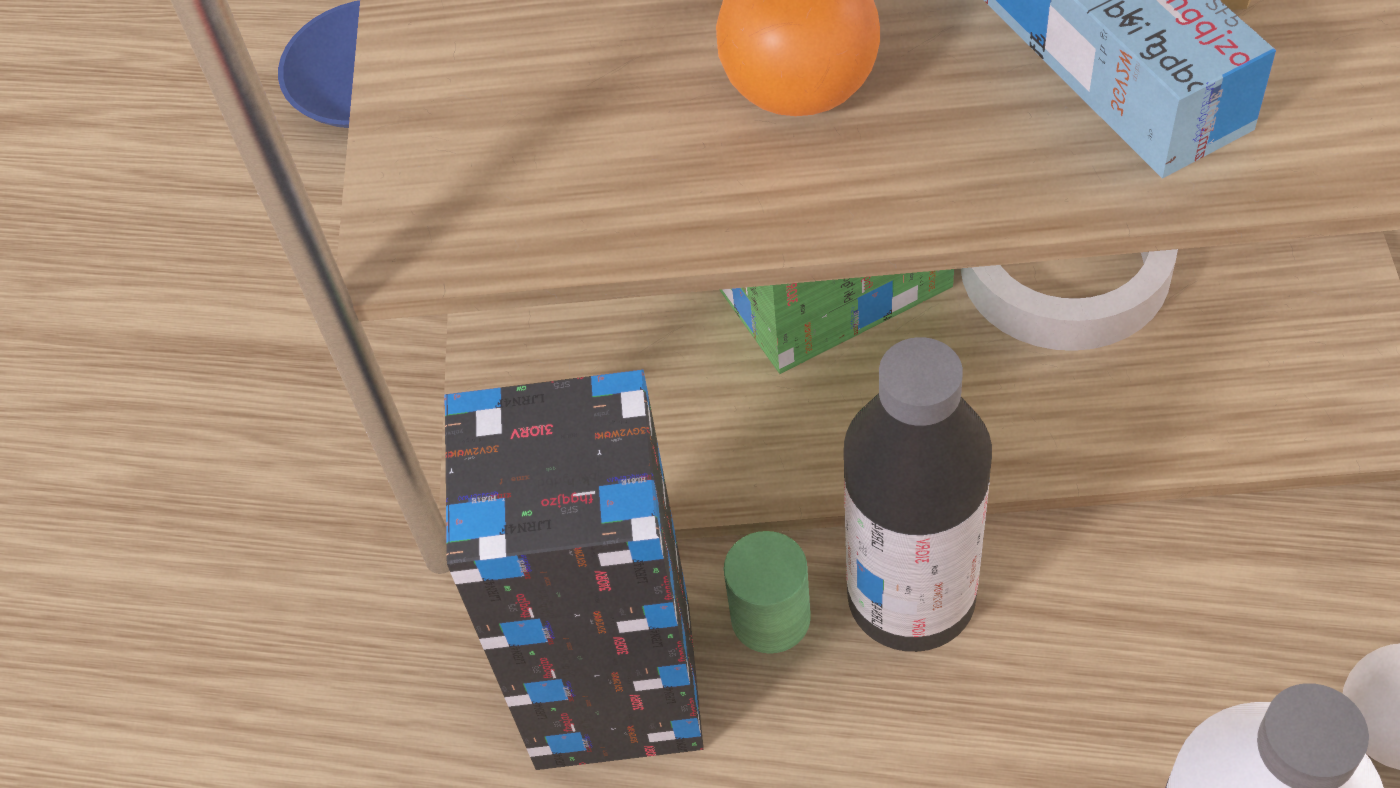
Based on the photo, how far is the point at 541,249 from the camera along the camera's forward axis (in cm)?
64.0

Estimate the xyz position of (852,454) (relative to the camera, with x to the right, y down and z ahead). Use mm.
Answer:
(58, 23, 658)

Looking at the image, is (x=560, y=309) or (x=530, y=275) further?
(x=560, y=309)

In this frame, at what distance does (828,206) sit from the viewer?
25.21 inches

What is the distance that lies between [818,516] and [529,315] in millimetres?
184

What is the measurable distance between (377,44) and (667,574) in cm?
26.1

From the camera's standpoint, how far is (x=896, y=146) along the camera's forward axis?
65.4 centimetres

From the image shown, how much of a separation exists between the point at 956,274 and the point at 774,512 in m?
0.16

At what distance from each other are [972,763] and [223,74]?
410 millimetres

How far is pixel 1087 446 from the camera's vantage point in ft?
2.58

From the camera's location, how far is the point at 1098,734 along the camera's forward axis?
721 millimetres

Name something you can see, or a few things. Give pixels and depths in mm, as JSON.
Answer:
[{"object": "bottle", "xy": [915, 500], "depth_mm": 646}]

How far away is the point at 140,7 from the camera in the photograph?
40.15 inches

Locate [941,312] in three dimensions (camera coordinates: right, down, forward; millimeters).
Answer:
(117, -40, 836)

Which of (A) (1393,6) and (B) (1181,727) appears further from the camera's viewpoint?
(B) (1181,727)

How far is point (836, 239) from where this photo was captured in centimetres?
63.1

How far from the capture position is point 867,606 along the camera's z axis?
0.73 meters

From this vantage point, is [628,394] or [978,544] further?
[978,544]
